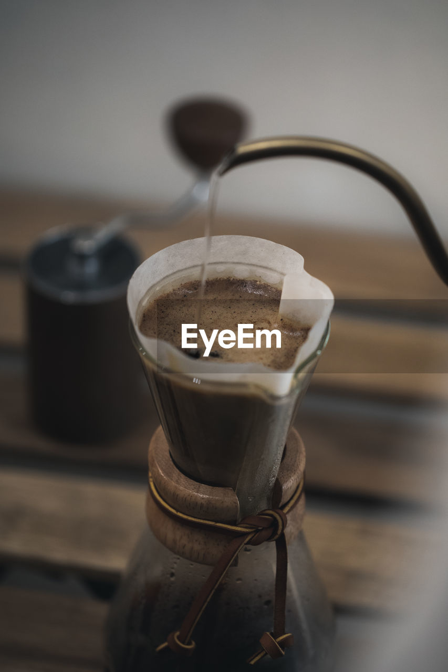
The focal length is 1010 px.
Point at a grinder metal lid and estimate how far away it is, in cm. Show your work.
Location: (79, 268)
Endpoints: (24, 264), (134, 269)
Apparent span = √((134 - 24)² + (269 - 264)²) = 110 px
True span ≈ 6.1 cm
Depth = focal length · true span / apparent span = 1010 · 6.1 / 110 = 56.0 cm
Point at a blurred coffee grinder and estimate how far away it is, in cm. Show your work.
Location: (97, 297)
Endpoints: (43, 429), (201, 98)
Apparent span = √((201 - 43)² + (429 - 98)²) = 367 px
True span ≈ 20.4 cm
Depth = focal length · true span / apparent span = 1010 · 20.4 / 367 = 56.1 cm
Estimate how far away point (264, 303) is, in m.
0.278
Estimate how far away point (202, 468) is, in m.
0.280
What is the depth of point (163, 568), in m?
0.314
